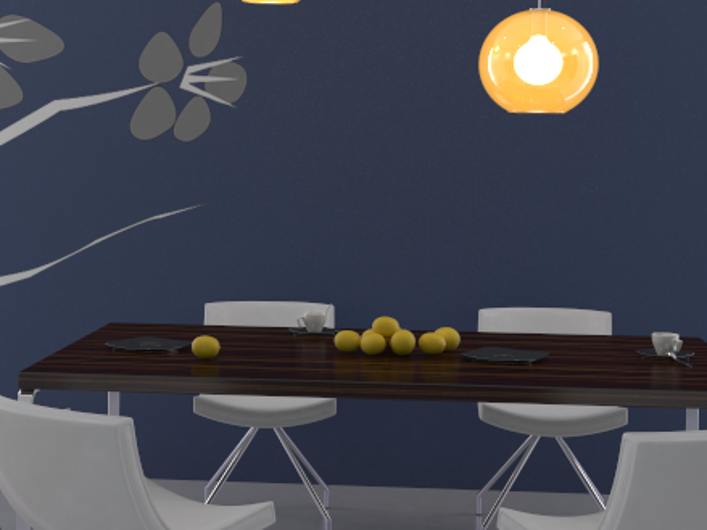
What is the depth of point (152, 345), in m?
4.407
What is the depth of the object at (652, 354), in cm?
438.7
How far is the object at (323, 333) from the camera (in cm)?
480.7
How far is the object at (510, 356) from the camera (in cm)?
430.0
